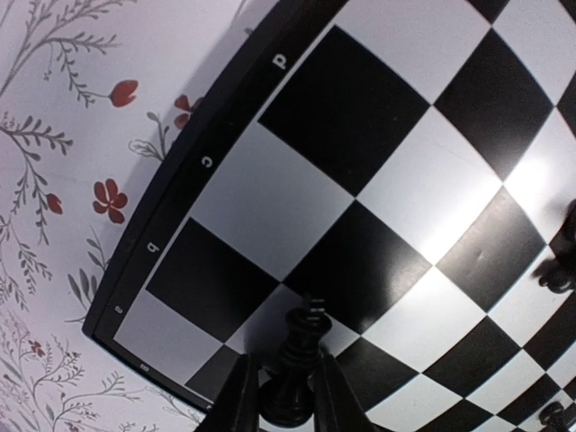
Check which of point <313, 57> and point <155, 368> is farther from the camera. Point <155, 368>
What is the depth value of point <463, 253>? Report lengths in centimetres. ~7.9 centimetres
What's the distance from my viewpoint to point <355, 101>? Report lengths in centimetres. ~7.0 centimetres
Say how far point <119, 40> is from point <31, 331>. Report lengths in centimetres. ~16.6 centimetres
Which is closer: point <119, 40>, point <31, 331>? Point <119, 40>
